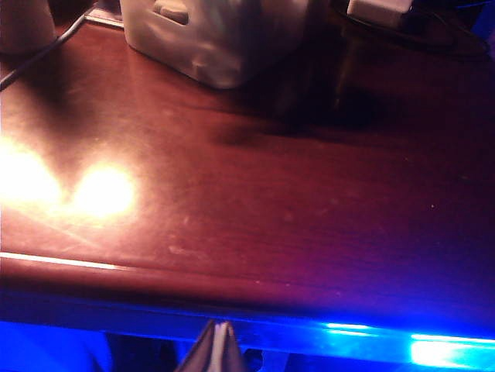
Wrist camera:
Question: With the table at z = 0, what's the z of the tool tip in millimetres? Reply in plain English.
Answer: The drop is 91 mm.

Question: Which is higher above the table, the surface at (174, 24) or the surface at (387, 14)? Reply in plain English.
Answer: The surface at (174, 24) is higher.

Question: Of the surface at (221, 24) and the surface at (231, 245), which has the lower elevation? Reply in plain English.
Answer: The surface at (231, 245) is lower.

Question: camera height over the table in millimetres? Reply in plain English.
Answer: It's 187 mm up.

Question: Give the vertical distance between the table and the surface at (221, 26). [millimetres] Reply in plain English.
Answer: Its height is 58 mm.

